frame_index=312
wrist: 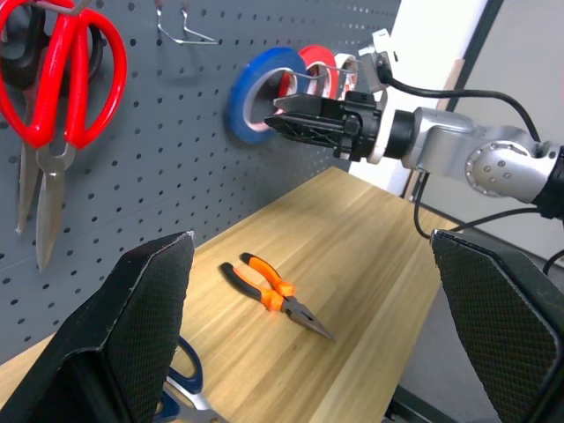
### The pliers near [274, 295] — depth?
394 millimetres

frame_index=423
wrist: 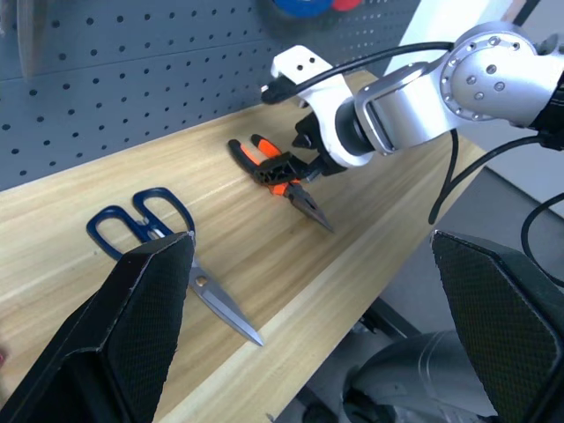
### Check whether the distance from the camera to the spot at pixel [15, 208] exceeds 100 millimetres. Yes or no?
Yes

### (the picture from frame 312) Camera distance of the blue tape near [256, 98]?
405 millimetres

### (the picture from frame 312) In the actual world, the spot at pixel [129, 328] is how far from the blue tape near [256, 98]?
375 millimetres

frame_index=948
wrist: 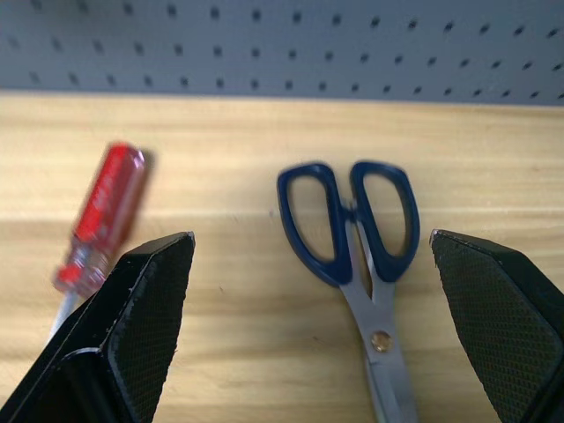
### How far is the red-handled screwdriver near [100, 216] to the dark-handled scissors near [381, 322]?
148 millimetres

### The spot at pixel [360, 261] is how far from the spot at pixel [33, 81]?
252 millimetres

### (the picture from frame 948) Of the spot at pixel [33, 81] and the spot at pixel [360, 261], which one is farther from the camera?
The spot at pixel [33, 81]

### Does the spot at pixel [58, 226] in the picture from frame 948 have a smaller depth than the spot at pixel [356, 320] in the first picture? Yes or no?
Yes

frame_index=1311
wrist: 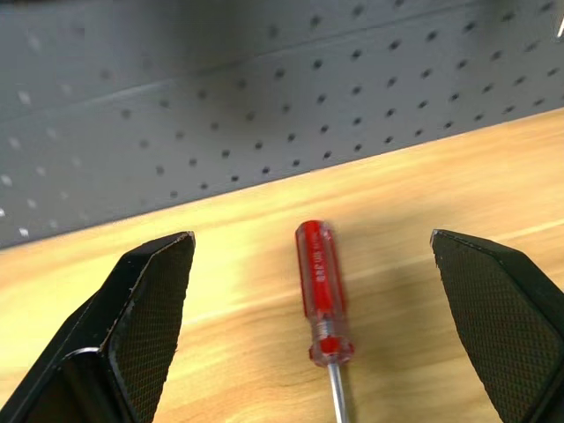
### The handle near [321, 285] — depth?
193 millimetres

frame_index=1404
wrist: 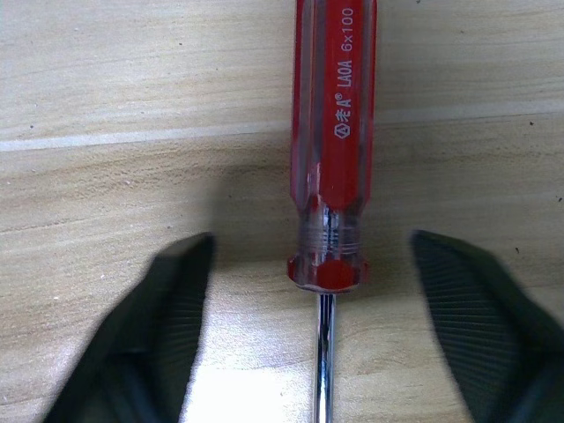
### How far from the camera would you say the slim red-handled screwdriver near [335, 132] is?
90 millimetres

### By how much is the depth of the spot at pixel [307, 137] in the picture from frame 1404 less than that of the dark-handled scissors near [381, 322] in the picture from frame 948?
71 millimetres

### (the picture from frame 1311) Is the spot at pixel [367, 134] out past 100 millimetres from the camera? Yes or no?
Yes

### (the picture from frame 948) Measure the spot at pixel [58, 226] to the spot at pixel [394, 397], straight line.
184 millimetres

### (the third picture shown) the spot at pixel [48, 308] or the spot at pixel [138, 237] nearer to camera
The spot at pixel [48, 308]

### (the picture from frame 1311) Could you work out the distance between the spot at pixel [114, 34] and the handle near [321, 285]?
179 millimetres

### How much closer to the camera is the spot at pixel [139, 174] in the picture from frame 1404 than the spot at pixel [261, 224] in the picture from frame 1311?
140 millimetres

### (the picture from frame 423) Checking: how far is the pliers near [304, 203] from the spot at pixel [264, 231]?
58 millimetres

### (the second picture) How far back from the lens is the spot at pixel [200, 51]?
365 millimetres

